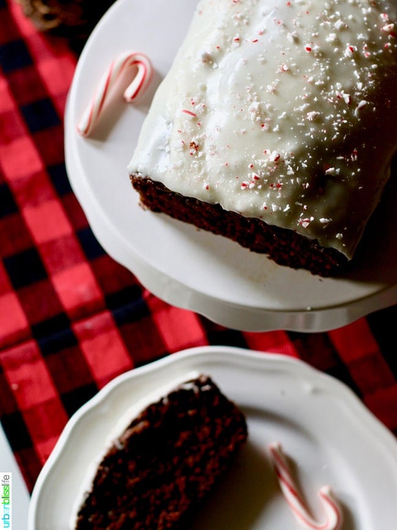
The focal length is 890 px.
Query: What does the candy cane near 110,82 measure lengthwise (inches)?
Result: It's 2.1 in long.
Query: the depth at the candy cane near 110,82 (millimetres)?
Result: Roughly 468 mm.
